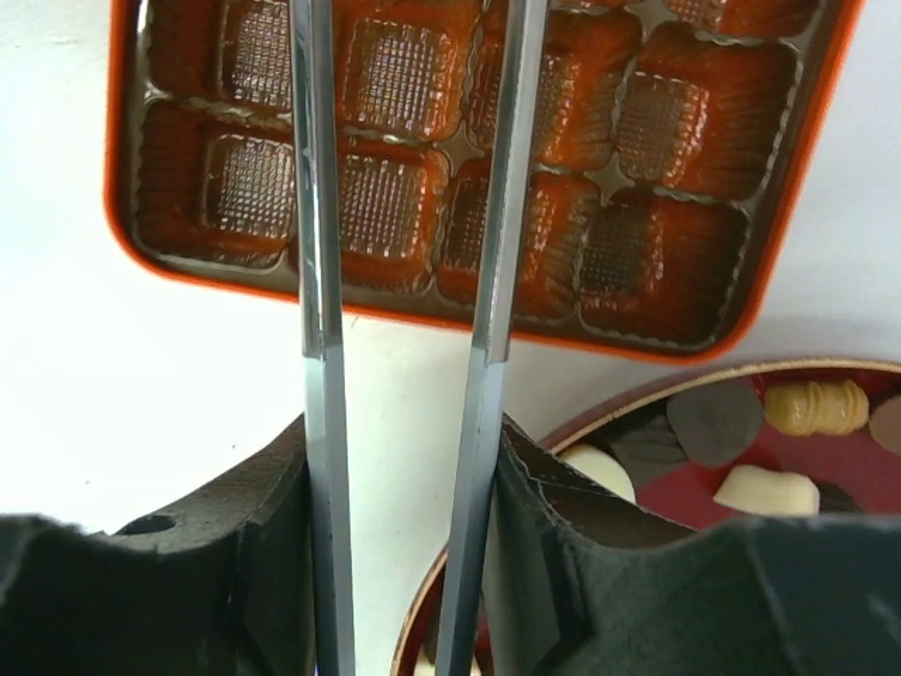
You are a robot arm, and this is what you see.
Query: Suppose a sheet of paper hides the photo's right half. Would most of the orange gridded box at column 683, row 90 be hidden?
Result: yes
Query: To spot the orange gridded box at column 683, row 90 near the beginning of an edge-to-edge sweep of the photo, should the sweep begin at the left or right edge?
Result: right
